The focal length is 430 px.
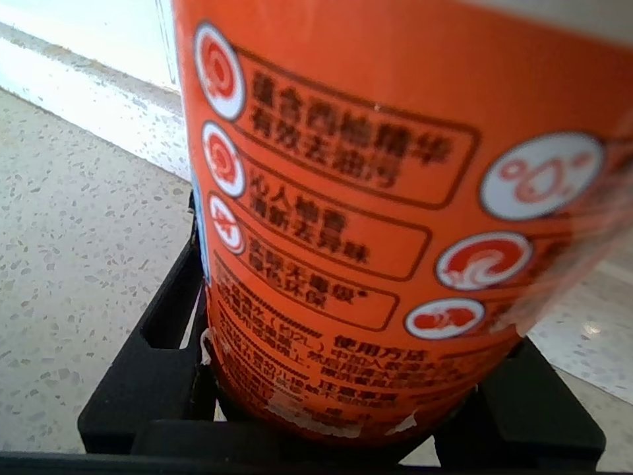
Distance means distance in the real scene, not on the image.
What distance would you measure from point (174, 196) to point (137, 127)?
0.04 metres

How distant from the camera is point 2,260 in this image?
0.633 ft

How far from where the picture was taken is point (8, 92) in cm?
28.2

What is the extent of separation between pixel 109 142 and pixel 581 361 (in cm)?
27.0

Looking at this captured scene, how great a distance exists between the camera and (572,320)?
0.18m

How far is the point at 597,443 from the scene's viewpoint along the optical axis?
6.6 centimetres

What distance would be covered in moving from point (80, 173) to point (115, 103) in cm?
4.5

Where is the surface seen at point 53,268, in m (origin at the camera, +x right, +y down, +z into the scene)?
(-0.127, 0.015, 0.194)

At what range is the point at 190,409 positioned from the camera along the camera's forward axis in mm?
65

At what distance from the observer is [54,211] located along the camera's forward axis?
0.709 ft

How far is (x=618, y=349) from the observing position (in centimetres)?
17.0

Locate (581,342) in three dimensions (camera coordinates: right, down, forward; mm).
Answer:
(104, 42, 177)

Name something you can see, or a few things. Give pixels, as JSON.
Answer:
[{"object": "orange dish-soap bottle", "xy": [354, 218]}]

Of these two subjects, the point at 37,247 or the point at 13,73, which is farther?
the point at 13,73

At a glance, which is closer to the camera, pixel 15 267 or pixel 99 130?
pixel 15 267

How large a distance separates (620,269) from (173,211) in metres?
0.20

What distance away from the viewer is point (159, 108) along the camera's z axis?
21.4 cm
